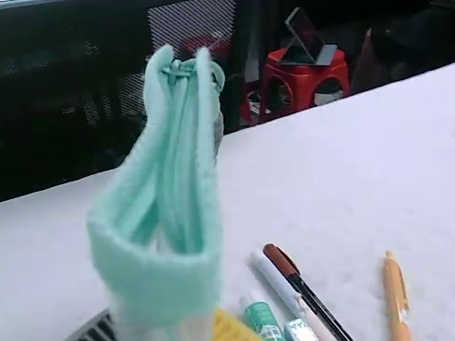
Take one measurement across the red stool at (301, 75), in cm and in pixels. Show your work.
True size ≈ 31.3 cm
Endpoints: (261, 88), (345, 63)
Apparent size = √((345 − 261)² + (88 − 63)²) = 88 px
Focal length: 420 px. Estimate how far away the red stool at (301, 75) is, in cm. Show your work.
Depth = focal length × true size / apparent size = 420 × 31.3 / 88 = 149.4 cm
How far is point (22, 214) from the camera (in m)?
0.46
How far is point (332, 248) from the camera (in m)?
0.36
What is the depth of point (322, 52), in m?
1.52
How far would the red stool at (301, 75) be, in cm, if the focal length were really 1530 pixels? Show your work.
Depth = focal length × true size / apparent size = 1530 × 31.3 / 88 = 544.2 cm
